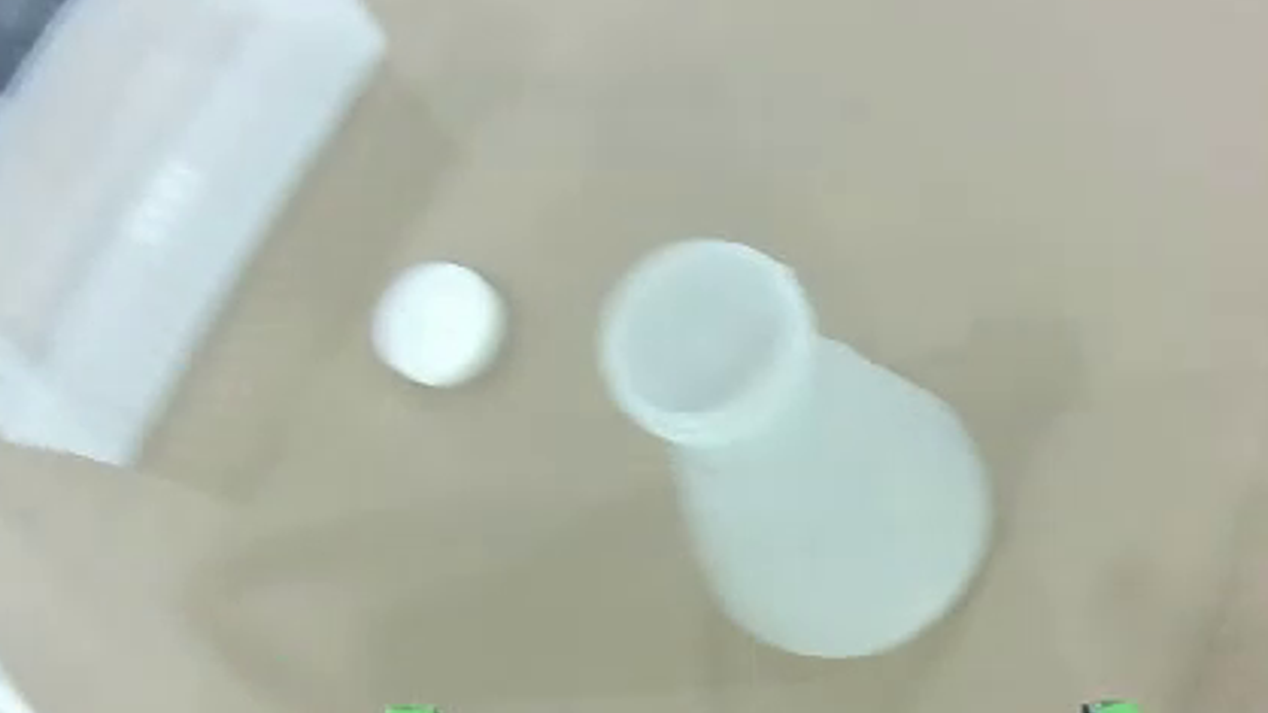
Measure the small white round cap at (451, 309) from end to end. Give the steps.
Actual size: about 5.6 cm
Edge pixels: (402, 375), (479, 273)
Apparent size = sqrt((479 - 402)^2 + (375 - 273)^2) = 128 px
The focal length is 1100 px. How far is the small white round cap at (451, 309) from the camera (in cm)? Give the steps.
Depth = focal length * actual size / apparent size = 1100 * 5.6 / 128 = 48.1 cm
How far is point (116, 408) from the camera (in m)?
0.495
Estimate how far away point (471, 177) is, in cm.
49.9
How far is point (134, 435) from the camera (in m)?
0.512
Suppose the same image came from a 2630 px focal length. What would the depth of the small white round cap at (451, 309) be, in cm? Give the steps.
Depth = focal length * actual size / apparent size = 2630 * 5.6 / 128 = 115.1 cm
